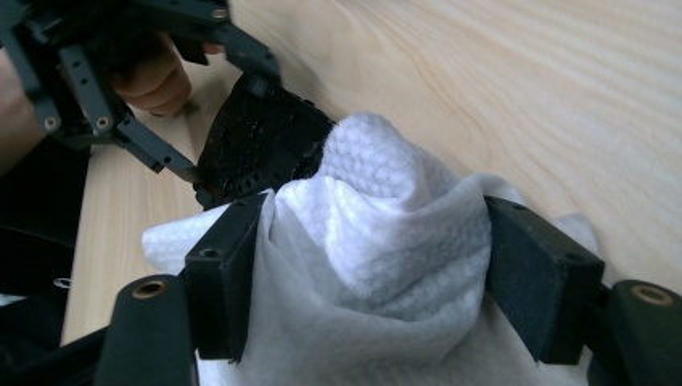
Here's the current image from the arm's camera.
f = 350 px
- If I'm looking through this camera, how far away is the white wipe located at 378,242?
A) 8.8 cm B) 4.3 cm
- A)
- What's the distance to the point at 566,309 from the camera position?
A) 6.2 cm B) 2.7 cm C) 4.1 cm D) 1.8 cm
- A)
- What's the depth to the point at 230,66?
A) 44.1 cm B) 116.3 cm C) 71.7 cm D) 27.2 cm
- D)
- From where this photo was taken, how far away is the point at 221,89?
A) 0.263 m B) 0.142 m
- A)
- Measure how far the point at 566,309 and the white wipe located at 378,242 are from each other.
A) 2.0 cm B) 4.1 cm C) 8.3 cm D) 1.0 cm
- B)
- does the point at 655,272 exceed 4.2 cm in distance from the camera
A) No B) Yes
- B)
